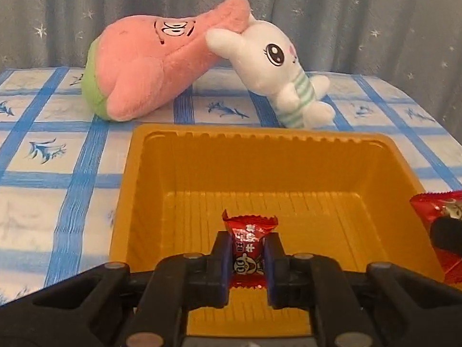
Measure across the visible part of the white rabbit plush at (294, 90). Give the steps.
Real size ≈ 15.9 cm
Opposite edges: (239, 34), (328, 125)
Size in the image = √((328 - 239)² + (125 - 34)²) = 127 px
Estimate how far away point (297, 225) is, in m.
0.342
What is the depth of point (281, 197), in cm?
37.1
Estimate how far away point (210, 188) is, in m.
0.360
